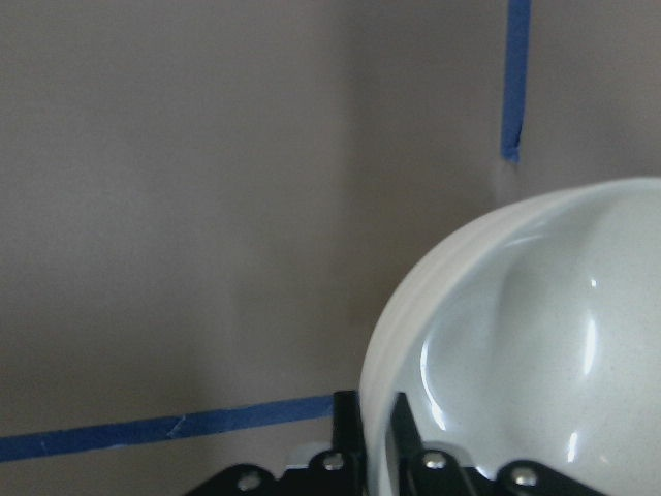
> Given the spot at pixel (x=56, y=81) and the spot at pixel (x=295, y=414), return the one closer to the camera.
spot at pixel (x=56, y=81)
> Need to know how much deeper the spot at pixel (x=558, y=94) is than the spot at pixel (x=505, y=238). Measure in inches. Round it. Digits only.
2
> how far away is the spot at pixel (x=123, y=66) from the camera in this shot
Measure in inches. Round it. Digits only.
7
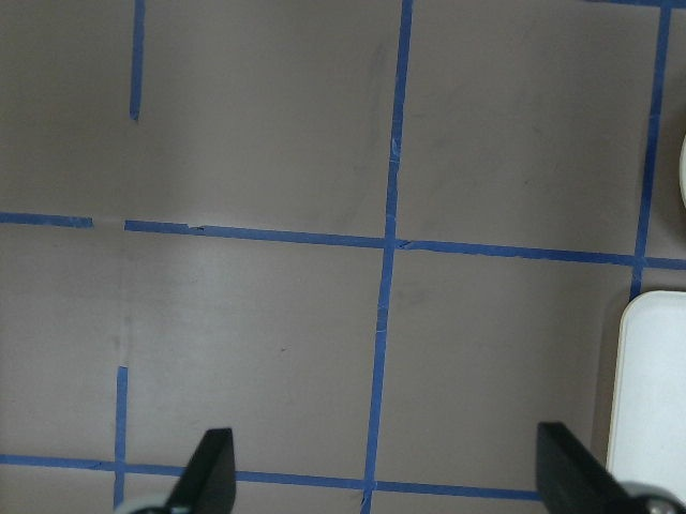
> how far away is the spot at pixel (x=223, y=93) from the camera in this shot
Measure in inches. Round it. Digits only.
18
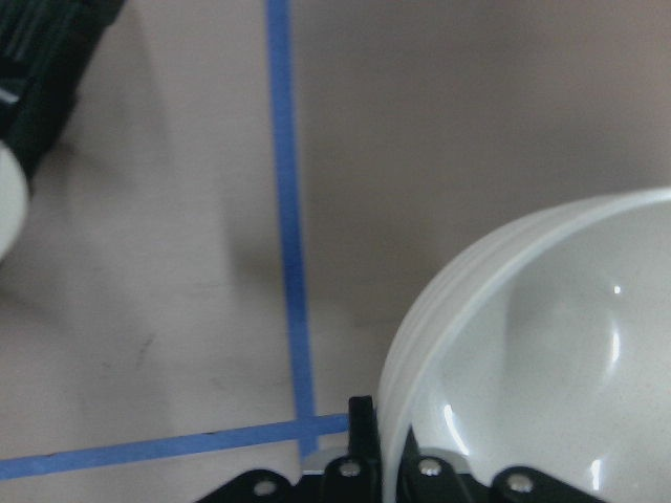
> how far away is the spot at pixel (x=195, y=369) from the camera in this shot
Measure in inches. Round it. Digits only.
9
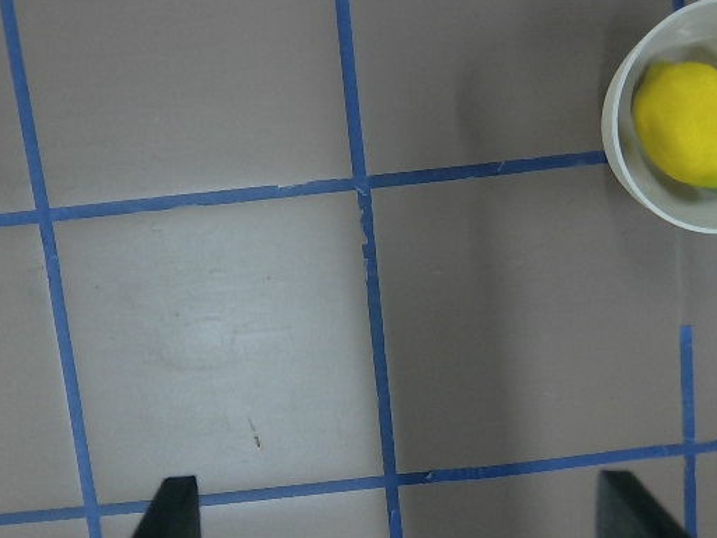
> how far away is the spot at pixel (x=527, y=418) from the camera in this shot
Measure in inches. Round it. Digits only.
21
